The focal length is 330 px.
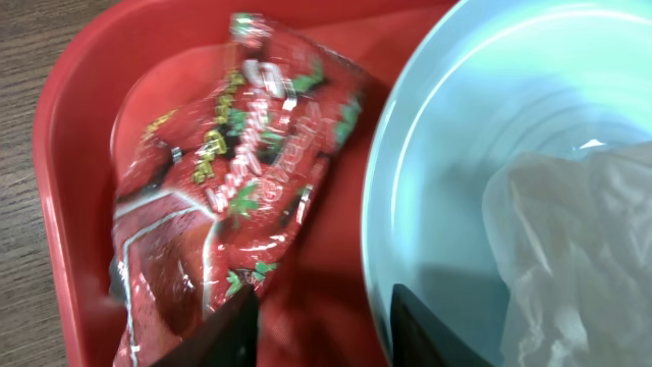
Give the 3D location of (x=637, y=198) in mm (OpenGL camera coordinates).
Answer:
(104, -5, -110)

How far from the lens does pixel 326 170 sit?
0.118 meters

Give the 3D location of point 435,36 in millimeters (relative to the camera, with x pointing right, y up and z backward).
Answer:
(35, 48, -106)

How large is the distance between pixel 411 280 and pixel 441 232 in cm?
2.0

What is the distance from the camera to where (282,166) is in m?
0.102

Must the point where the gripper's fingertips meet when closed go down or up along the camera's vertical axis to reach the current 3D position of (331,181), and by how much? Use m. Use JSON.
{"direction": "up", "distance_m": 0.035}

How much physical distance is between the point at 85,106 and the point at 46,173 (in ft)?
0.077

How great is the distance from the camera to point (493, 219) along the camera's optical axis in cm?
11.6

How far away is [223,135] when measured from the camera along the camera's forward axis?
103 millimetres

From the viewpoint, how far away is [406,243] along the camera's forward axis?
4.45 inches

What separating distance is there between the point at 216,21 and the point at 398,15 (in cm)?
6.6

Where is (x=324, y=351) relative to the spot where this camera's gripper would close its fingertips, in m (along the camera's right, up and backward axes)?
(0.000, -0.024, -0.018)

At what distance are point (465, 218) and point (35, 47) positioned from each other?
16.3 cm

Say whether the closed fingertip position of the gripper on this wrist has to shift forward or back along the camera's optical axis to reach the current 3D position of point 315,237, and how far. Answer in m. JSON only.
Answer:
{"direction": "forward", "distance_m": 0.021}

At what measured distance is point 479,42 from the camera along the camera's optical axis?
4.41 inches

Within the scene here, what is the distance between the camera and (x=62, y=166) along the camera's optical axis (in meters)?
0.098

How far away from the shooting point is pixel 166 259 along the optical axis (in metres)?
0.097

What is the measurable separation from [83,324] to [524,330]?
13.8 cm

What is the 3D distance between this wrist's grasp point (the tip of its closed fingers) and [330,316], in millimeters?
23

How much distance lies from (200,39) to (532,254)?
0.445ft

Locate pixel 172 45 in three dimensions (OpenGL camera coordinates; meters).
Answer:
(-0.052, 0.047, -0.111)

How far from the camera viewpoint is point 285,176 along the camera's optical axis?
0.102 meters
